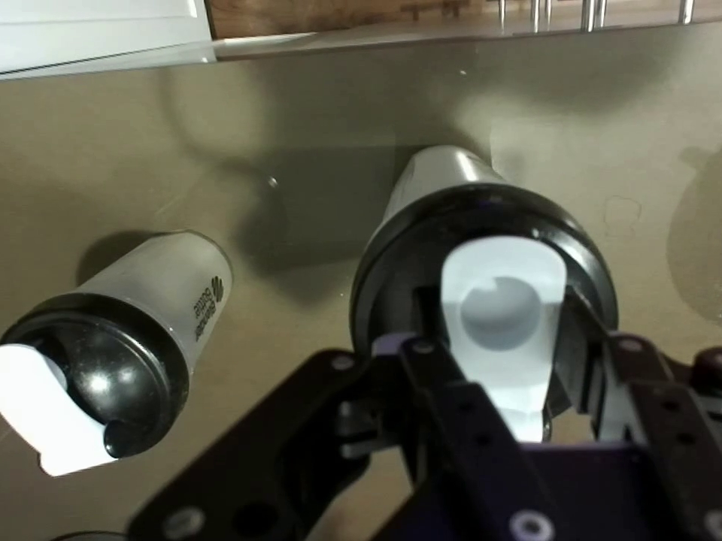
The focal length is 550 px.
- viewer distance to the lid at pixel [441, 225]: 16.7 centimeters
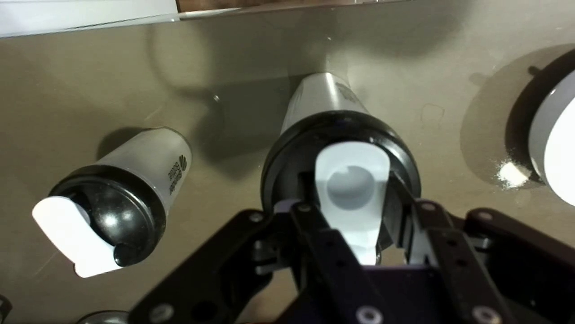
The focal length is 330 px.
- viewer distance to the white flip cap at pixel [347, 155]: 15.9 centimeters
